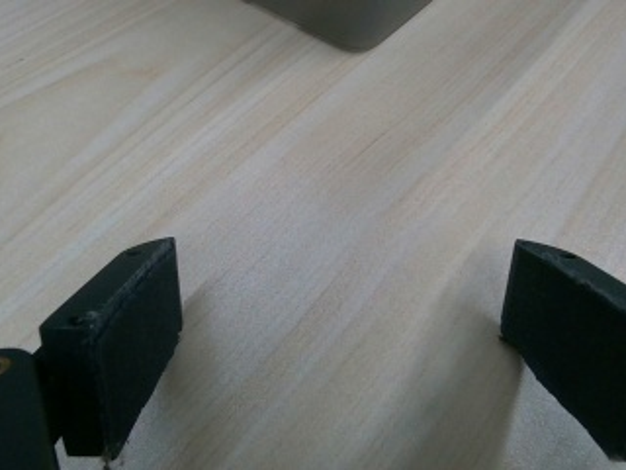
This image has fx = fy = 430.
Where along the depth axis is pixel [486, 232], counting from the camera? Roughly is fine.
119 millimeters.
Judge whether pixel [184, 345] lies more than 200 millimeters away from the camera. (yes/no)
No.
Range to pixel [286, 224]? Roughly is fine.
119 millimeters.
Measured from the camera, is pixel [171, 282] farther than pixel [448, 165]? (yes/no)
No.
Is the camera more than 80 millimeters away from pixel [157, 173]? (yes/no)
Yes.
